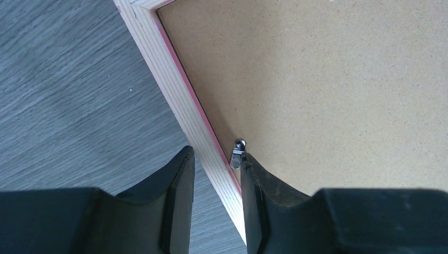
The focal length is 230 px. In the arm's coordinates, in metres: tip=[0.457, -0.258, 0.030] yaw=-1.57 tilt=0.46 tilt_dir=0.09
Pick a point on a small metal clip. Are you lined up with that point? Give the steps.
Small metal clip: pixel (240, 142)
Where the gripper would land: (219, 155)
Offset right in the picture ≈ 0.014 m
Offset up in the picture ≈ 0.005 m
Picture right, in the arm's axes = (cos(yaw), sin(yaw)) = (cos(-1.57), sin(-1.57)) = (0.001, -1.000)
Picture up, in the arm's axes = (-sin(yaw), cos(yaw)) = (1.000, 0.001)
Move = offset right × picture right + offset up × picture up = 0.014 × (0.001, -1.000) + 0.005 × (1.000, 0.001) = (0.005, -0.014) m
Target = tip + move = (0.457, -0.258) + (0.005, -0.014) = (0.462, -0.272) m
Length of the move = √(0.005² + (-0.014)²) = 0.015 m
Lined up (within 0.02 m)? 0.015 < 0.02, so yes
